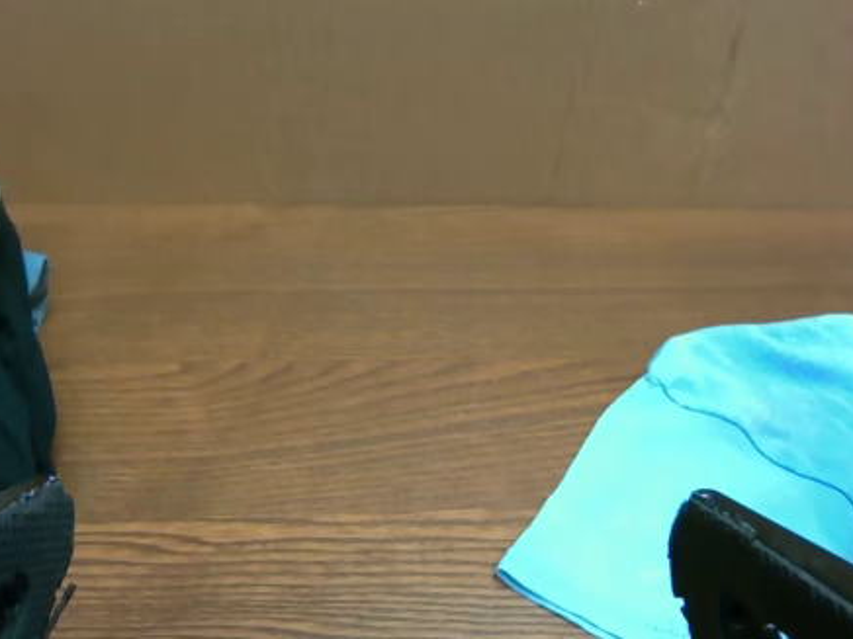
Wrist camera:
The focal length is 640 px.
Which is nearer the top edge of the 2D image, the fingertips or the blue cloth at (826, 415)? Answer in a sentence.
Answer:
The blue cloth at (826, 415) is closer to the top edge than the fingertips.
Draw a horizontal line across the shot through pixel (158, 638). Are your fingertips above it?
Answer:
Yes.
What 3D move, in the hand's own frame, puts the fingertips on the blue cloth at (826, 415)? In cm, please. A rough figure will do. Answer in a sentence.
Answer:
The fingertips will meet the blue cloth at (826, 415) after a gripper-frame move of 25 cm right, 15 cm down and 22 cm forward.
